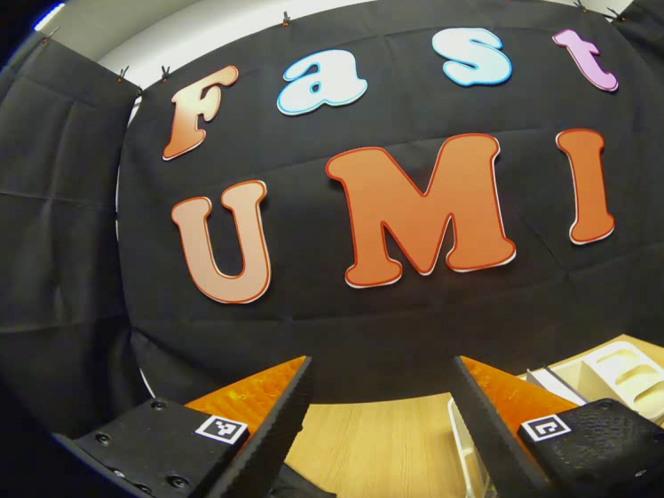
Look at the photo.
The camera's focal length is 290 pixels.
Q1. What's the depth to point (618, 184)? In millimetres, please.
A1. Approx. 413mm

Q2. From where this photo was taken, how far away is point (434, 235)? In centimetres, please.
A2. Approx. 54.2cm

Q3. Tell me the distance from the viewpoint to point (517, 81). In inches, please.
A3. Approx. 17.6in

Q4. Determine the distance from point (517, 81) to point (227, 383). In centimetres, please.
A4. Approx. 126.4cm

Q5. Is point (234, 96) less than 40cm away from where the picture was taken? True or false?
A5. False

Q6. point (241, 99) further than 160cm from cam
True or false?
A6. False

